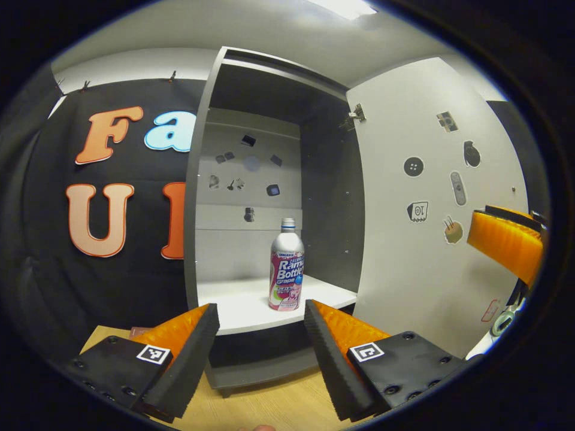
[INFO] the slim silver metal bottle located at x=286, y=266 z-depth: 0.33 metres
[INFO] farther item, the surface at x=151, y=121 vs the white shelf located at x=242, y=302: the surface at x=151, y=121
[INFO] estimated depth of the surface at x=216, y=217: 0.51 metres
